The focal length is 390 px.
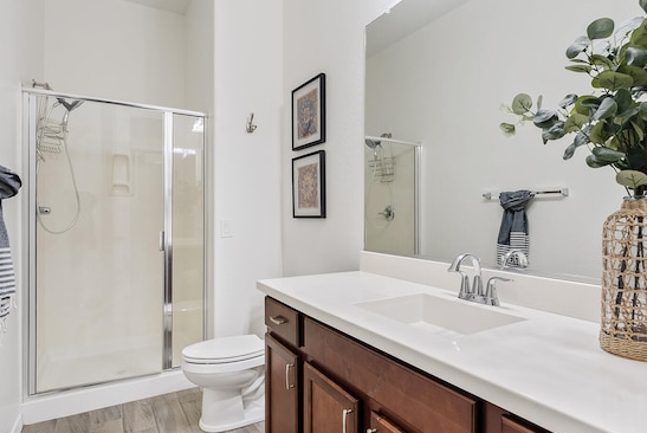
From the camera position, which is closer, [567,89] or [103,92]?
[567,89]

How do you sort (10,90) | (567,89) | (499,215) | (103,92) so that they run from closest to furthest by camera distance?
(567,89) < (499,215) < (10,90) < (103,92)

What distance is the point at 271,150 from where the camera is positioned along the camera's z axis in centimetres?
274

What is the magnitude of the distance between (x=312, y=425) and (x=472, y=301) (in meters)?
0.65

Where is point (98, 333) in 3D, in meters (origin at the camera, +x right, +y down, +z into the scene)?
(-1.54, 0.80, 2.80)

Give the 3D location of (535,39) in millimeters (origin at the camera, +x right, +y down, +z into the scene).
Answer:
(667, -557, 1208)

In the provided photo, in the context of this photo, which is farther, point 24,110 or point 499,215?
point 24,110

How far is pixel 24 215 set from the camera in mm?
2293

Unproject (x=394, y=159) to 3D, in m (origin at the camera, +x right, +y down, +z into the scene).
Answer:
(0.33, -0.26, 1.79)

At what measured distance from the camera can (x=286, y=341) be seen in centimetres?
147

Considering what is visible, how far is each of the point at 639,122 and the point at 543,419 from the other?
0.59 metres

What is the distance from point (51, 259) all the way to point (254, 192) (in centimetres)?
136

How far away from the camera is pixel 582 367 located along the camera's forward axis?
28.7 inches

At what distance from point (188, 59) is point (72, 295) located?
201 centimetres

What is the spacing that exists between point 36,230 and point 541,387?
8.77 ft

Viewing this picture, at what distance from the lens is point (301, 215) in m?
2.50

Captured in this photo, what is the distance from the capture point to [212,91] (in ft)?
8.48

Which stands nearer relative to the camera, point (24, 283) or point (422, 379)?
point (422, 379)

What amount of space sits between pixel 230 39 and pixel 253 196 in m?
1.03

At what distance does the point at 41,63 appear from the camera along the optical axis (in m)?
2.89

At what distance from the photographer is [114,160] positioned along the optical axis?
8.95ft

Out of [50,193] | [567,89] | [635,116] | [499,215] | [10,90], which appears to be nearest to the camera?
[635,116]

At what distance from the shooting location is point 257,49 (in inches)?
105
